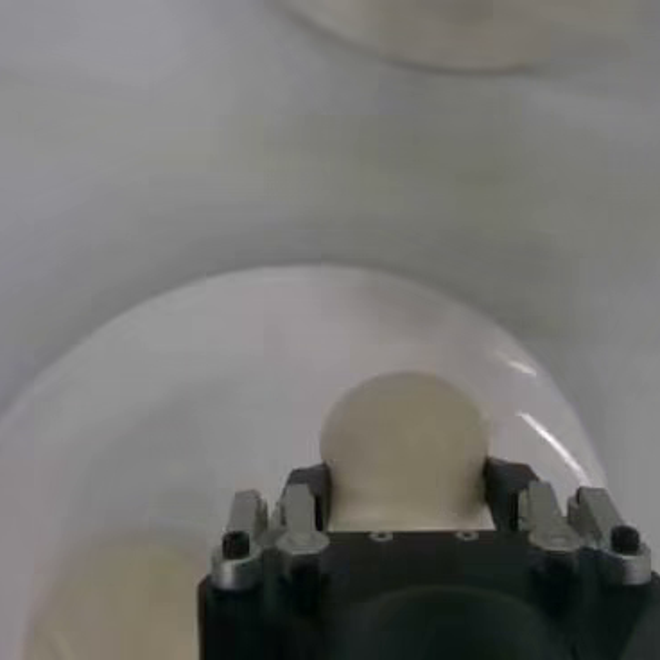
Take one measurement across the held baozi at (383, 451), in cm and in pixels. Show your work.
Actual size ≈ 6.5 cm
Endpoints: (321, 451), (488, 451)
Size in pixels = 488 − 321 = 167 px
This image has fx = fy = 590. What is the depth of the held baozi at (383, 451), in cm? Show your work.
Depth = focal length × actual size / size in pixels = 590 × 6.5 / 167 = 23.0 cm
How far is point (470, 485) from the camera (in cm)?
22.6
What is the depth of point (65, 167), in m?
0.250
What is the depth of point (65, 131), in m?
0.250
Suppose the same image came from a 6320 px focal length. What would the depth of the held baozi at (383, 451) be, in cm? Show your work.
Depth = focal length × actual size / size in pixels = 6320 × 6.5 / 167 = 246.0 cm
